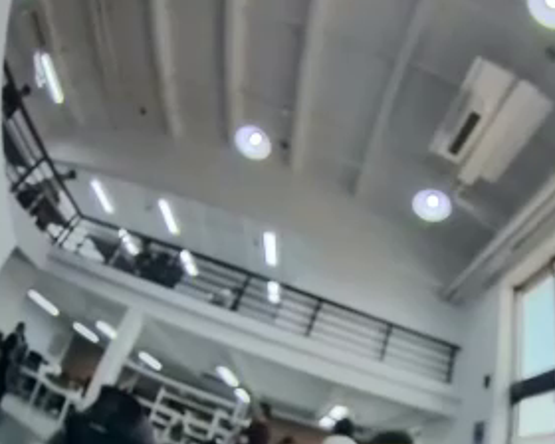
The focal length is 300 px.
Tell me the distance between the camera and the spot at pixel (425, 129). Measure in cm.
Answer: 451 cm
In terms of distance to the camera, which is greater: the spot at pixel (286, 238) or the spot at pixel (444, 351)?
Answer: the spot at pixel (286, 238)
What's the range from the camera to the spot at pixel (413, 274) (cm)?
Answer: 506 cm
